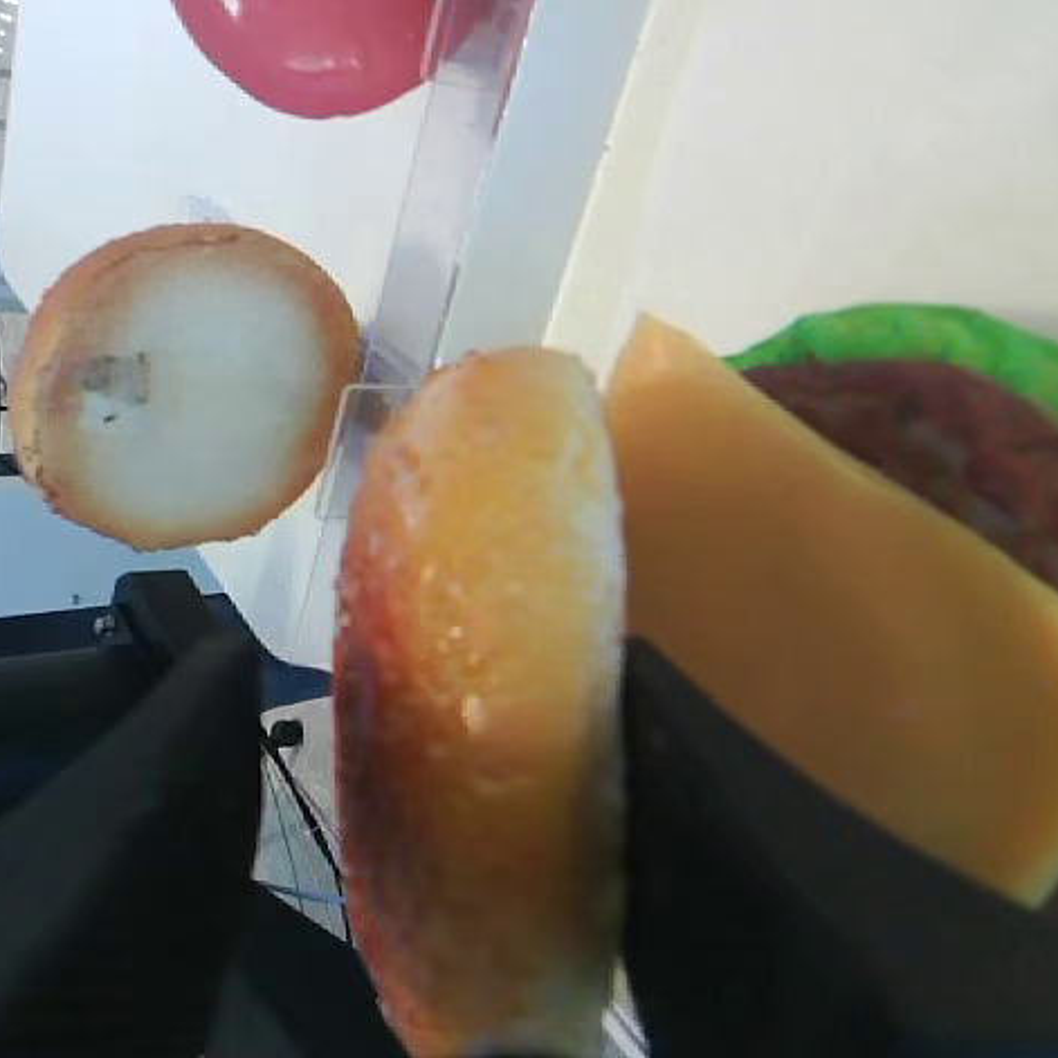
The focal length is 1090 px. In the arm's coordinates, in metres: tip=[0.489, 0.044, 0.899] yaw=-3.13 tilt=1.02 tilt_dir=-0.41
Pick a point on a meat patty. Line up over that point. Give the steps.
Meat patty: at (946, 430)
Going straight down, the gripper lands at: (422, 709)
Offset right in the image ≈ 0.022 m
Offset up in the image ≈ 0.033 m
Image right, in the arm's axes = (cos(yaw), sin(yaw)) = (cos(-3.13), sin(-3.13)) = (-1.000, -0.012)
Image up, in the arm's axes = (-sin(yaw), cos(yaw)) = (0.012, -1.000)
Move = offset right × image right + offset up × image up = 0.022 × (-1.000, -0.012) + 0.033 × (0.012, -1.000) = (-0.022, -0.033) m
New position = tip + move = (0.489, 0.044) + (-0.022, -0.033) = (0.467, 0.011) m
Length of the move = √((-0.022)² + (-0.033)²) = 0.040 m
Lined up already (within 0.02 m)? 0.040 ≥ 0.02, so no
